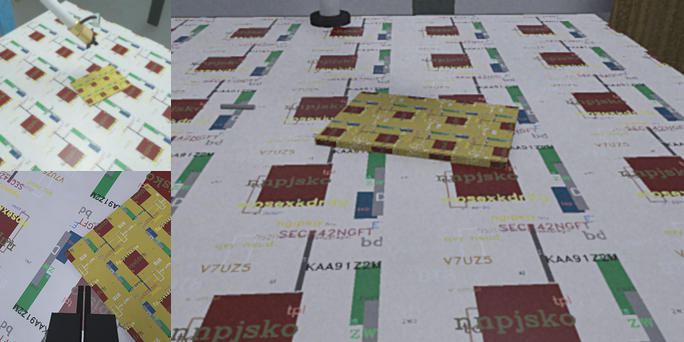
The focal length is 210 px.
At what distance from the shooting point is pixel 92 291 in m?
0.286

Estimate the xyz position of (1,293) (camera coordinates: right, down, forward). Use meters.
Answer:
(-0.122, 0.054, 0.309)

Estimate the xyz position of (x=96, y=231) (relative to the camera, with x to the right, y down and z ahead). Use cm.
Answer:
(1.6, -3.5, 29.6)

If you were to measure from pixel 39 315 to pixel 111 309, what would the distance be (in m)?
0.100

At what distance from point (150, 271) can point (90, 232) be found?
0.320 feet

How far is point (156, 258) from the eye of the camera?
0.272 meters

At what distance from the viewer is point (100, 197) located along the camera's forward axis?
31.7cm

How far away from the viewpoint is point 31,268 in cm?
31.0

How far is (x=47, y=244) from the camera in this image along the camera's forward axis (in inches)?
12.39

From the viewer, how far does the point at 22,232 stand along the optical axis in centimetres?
32.7

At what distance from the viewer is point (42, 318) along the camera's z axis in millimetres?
289

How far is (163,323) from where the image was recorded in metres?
0.252

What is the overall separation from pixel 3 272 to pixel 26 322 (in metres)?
0.084

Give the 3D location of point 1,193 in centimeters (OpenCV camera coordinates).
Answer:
(-14.0, -10.4, 35.2)

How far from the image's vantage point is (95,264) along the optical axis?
285mm
